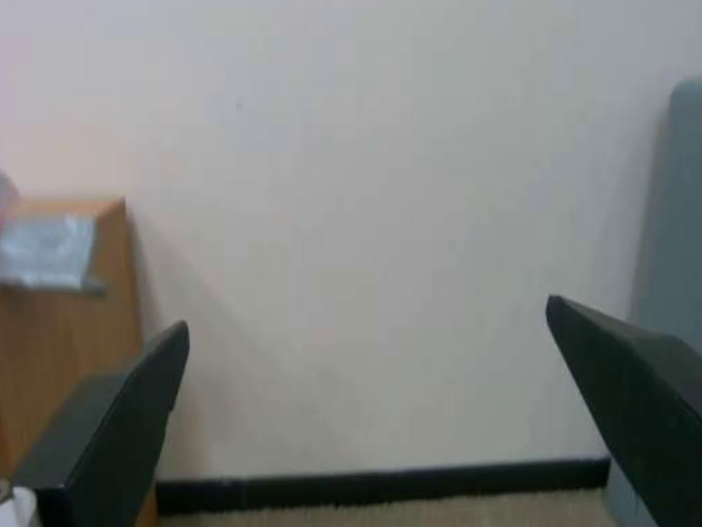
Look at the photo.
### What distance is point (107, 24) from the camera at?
Close to 23.8 inches.

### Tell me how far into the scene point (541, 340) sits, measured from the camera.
Close to 30.8 inches.

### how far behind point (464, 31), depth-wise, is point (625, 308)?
Close to 5.0 inches.

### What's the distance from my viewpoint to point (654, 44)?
26.9 inches, roughly.

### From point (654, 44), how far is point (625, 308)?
The distance is about 12.7 inches.

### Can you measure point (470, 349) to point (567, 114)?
Straight line: 12.6 inches.

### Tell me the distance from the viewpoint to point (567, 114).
It's 27.4 inches away.

